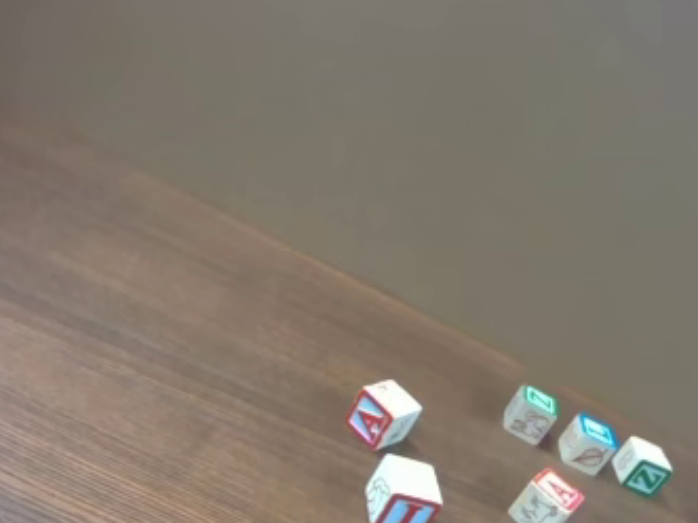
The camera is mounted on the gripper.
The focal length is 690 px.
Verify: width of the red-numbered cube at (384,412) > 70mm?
No.
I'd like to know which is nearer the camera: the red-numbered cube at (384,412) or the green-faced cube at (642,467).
red-numbered cube
